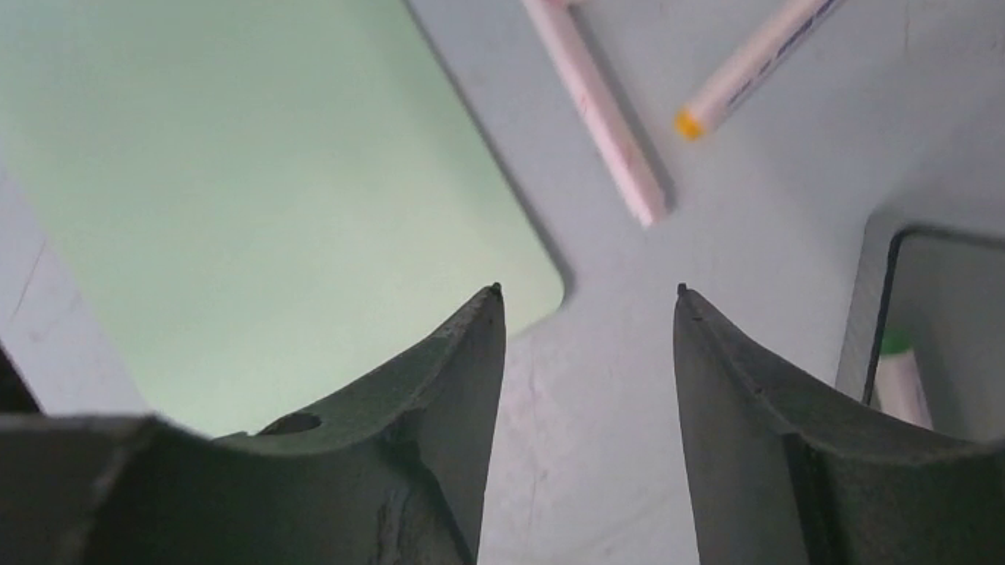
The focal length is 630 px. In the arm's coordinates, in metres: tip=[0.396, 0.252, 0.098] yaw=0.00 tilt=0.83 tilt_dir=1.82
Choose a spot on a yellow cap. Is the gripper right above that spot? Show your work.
Yellow cap: at (686, 125)
Going straight down, the gripper lands at: (649, 253)
Gap right in the image ≈ 0.014 m
Gap up in the image ≈ 0.045 m
Image right, in the arm's axes = (cos(yaw), sin(yaw)) = (cos(0.00), sin(0.00)) = (1.000, 0.000)
Image up, in the arm's axes = (-sin(yaw), cos(yaw)) = (0.000, 1.000)
Move = gap right · image right + gap up · image up = 0.014 · (1.000, 0.000) + 0.045 · (0.000, 1.000) = (0.014, 0.045) m
Goal = tip + move = (0.396, 0.252) + (0.014, 0.045) = (0.410, 0.297) m
Length of the move = √(0.014² + 0.045²) = 0.047 m
Lined up (within 0.02 m)? 0.047 ≥ 0.02, so no
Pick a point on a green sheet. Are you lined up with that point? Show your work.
Green sheet: at (212, 92)
Going straight down, the gripper lands at: (649, 253)
Gap right in the image ≈ -0.192 m
Gap up in the image ≈ 0.063 m
Image right, in the arm's axes = (cos(yaw), sin(yaw)) = (cos(0.00), sin(0.00)) = (1.000, 0.000)
Image up, in the arm's axes = (-sin(yaw), cos(yaw)) = (0.000, 1.000)
Move = gap right · image right + gap up · image up = -0.192 · (1.000, 0.000) + 0.063 · (0.000, 1.000) = (-0.192, 0.063) m
Goal = tip + move = (0.396, 0.252) + (-0.192, 0.063) = (0.204, 0.315) m
Length of the move = √((-0.192)² + 0.063²) = 0.202 m
Lined up (within 0.02 m)? 0.202 ≥ 0.02, so no
